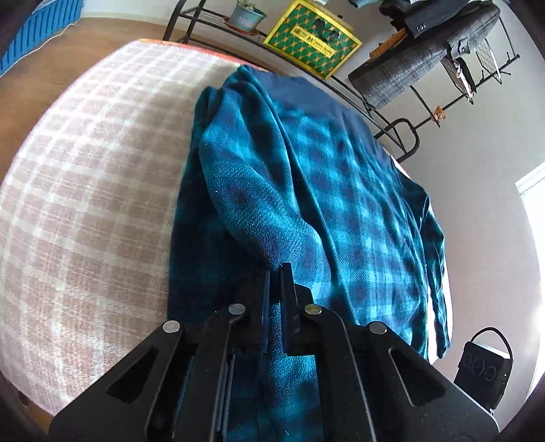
- distance camera the spot at (126, 228)
- About 5.9 inches
- The spot at (437, 271) — depth?
- About 15.7 inches
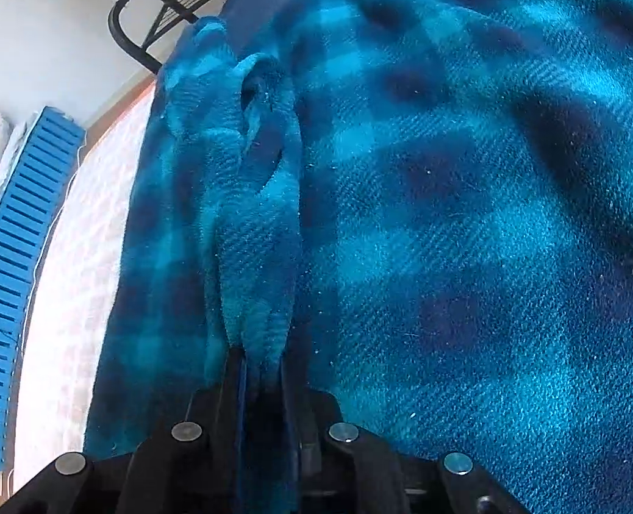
- distance camera the spot at (183, 353)
- About 4.9 inches
- The spot at (246, 345) — depth?
- About 4.1 inches
